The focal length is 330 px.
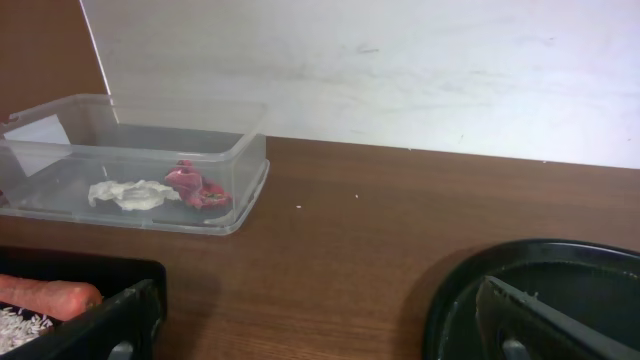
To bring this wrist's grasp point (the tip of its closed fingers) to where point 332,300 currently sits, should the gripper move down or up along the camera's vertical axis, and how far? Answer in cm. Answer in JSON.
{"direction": "down", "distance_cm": 7.9}

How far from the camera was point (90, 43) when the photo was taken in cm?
61.4

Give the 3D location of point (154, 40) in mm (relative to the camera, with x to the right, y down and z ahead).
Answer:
(-309, -262, 598)

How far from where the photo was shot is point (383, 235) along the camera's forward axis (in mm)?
394

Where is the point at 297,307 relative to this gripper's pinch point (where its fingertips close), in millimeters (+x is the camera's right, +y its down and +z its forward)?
(-20, 82, 203)

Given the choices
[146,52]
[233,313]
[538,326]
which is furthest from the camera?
[146,52]

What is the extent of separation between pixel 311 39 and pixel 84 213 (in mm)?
425

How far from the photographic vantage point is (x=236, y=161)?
35.1cm

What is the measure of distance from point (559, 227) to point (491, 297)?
0.42 m

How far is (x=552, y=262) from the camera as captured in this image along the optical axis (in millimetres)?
352

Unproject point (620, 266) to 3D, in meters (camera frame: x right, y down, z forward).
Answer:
(0.318, 0.090, 0.341)

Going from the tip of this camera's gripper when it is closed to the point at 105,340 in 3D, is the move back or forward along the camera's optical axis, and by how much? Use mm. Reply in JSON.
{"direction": "back", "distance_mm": 23}

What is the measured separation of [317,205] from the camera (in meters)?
0.45

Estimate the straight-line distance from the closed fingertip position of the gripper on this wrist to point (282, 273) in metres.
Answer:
0.25

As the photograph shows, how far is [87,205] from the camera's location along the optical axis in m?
0.39

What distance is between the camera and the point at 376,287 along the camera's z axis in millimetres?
323

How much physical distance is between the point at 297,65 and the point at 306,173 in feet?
0.67

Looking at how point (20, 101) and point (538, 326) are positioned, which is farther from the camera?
point (20, 101)

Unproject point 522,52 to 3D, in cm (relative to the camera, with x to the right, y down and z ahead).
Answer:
(32.1, -20.5, 51.1)

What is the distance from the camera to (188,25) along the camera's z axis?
576 millimetres

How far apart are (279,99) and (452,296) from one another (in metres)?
0.46

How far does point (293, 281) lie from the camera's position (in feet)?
1.07

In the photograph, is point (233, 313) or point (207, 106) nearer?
point (233, 313)

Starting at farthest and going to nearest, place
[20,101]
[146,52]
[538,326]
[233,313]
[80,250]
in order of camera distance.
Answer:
[146,52], [20,101], [80,250], [233,313], [538,326]

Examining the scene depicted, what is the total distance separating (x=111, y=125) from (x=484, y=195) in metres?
0.62

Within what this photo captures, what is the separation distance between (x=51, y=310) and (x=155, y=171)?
149 millimetres

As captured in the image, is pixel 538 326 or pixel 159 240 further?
pixel 159 240
